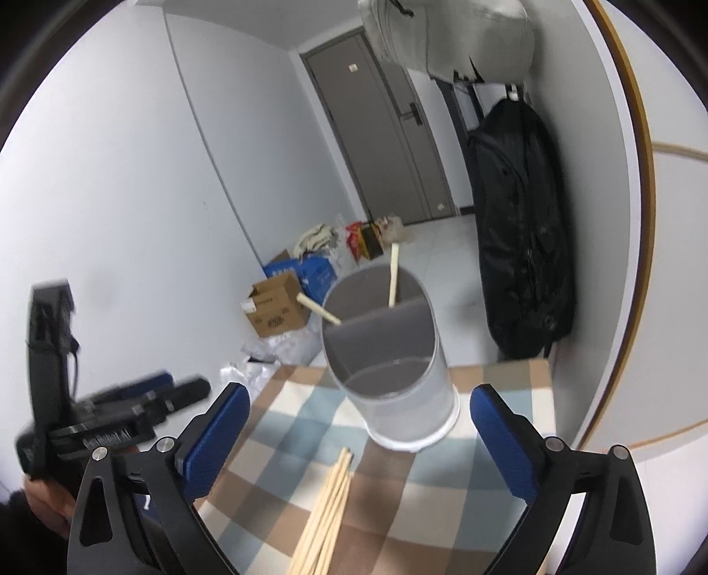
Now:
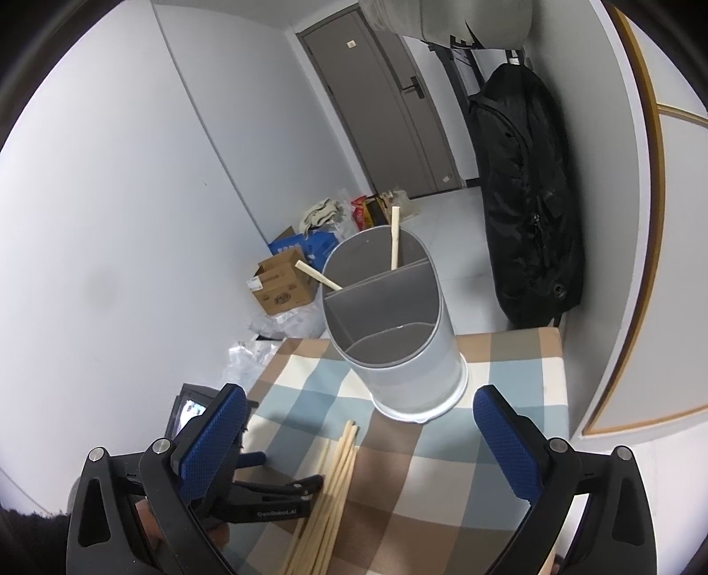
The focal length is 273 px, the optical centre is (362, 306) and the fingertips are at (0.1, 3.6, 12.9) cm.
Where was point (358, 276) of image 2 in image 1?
[357, 310]
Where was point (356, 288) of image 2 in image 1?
[355, 323]
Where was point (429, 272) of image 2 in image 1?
[426, 310]
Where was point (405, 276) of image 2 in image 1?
[403, 313]
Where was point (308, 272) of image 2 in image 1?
[308, 305]
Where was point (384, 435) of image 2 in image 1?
[378, 462]
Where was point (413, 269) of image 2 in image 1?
[410, 306]
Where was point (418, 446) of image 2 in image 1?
[412, 473]
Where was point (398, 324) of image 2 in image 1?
[394, 358]
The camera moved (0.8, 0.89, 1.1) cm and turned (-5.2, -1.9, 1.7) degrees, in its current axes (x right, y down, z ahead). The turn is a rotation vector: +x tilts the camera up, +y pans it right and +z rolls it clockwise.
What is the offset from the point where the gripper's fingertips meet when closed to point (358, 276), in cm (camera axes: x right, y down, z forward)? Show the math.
In image 1: (357, 310)
Lens distortion: small
Corrected for the turn = (357, 310) rotated by (5.2, 1.9, -1.7) degrees = (366, 285)
Parallax in y = 285 − 276 = 9 px, too small to triangulate
Depth ≈ 27.8 cm
Right of the camera = (x − centre x) × depth ÷ focal length = (358 − 362) × 27.8 ÷ 273 = -0.4 cm
Down from the camera = (y − centre y) × depth ÷ focal length = (276 − 306) × 27.8 ÷ 273 = -3.1 cm
Offset = (right, down, depth) − fingertips = (-0.4, -3.1, 27.8) − (0.1, 3.6, 12.9) = (-0.5, -6.7, 14.9) cm
If I closed now, would that point be between the fingertips? no
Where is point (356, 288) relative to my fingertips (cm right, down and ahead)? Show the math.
In image 1: (355, 323)
Lens distortion: small
Corrected for the turn = (355, 323) rotated by (5.2, 1.9, -1.7) degrees = (364, 298)
Parallax in y = 298 − 288 = 10 px
Pixels from centre = 298 − 306 = -8 px
Depth = (focal length × move down − pixels from centre × move ahead) ÷ parallax = (273 × 0.89 − (-8) × 1.1) ÷ 10 = (242.97 − (-8.8)) ÷ 10 = 251.77 ÷ 10 = 25.2 cm
Right of the camera = (x − centre x) × depth ÷ focal length = (356 − 362) × 25.2 ÷ 273 = -0.6 cm
Down from the camera = (y − centre y) × depth ÷ focal length = (288 − 306) × 25.2 ÷ 273 = -1.7 cm
Offset = (right, down, depth) − fingertips = (-0.6, -1.7, 25.2) − (0.1, 3.6, 12.9) = (-0.7, -5.3, 12.3) cm
If I closed now, would that point be between the fingertips? no
